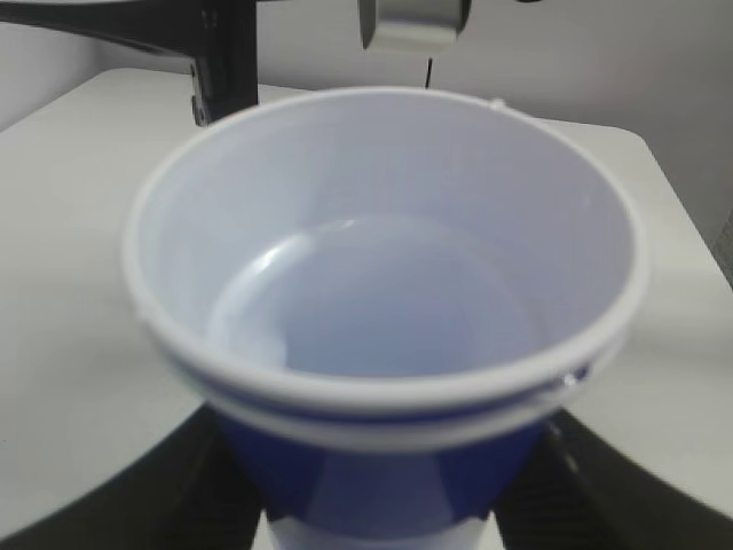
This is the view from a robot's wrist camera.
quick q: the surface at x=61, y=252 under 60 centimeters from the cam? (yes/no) yes
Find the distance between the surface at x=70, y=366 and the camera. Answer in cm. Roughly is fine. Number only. 28
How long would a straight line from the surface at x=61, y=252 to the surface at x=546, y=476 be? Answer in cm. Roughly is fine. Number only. 35
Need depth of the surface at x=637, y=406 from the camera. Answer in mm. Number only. 287
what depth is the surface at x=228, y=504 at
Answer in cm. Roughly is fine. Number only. 9
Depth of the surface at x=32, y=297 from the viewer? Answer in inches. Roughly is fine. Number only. 13
